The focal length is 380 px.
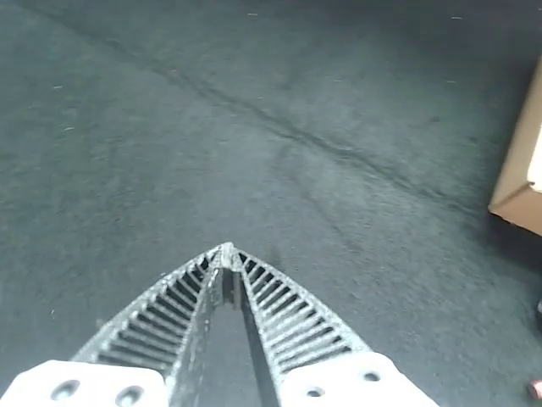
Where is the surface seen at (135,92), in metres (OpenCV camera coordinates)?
(-0.117, -0.093, 0.330)

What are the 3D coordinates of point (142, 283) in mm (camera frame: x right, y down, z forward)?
(-81, 52, 239)

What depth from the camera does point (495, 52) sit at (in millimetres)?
335

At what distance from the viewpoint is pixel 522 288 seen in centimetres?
23.1

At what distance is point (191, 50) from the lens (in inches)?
13.97

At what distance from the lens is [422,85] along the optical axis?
0.318 m

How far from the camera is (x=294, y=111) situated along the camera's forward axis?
0.308 meters

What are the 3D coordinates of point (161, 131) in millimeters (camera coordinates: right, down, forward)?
(-88, -55, 305)

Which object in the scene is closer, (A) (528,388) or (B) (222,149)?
(A) (528,388)

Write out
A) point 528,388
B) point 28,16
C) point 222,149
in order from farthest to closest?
point 28,16
point 222,149
point 528,388

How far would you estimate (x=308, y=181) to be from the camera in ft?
0.895

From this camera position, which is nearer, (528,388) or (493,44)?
(528,388)

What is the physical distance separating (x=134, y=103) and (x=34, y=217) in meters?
0.119

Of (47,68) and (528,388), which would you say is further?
(47,68)

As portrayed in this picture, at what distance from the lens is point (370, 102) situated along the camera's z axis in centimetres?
31.0

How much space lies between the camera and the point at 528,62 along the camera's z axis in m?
0.329

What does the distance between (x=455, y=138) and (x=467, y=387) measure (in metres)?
0.174

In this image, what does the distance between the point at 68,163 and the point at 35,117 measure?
6.5 cm

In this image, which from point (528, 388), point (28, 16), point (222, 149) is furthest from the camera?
point (28, 16)

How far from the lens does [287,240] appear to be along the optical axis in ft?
0.828

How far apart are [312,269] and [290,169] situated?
0.077 metres

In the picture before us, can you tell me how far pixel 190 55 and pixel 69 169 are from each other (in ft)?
0.484

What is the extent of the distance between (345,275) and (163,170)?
151 mm
